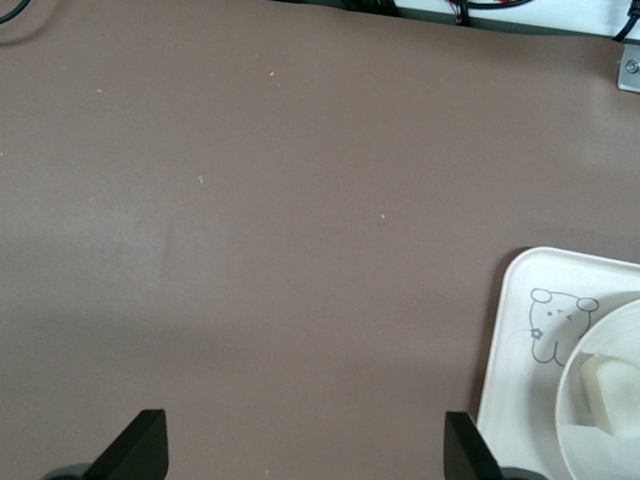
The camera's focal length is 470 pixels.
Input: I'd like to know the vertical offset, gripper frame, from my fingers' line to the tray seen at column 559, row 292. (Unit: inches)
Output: 0.5 in up
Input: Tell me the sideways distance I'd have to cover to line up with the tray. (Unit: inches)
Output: 8.0 in to the right
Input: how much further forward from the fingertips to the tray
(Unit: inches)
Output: about 9.5 in
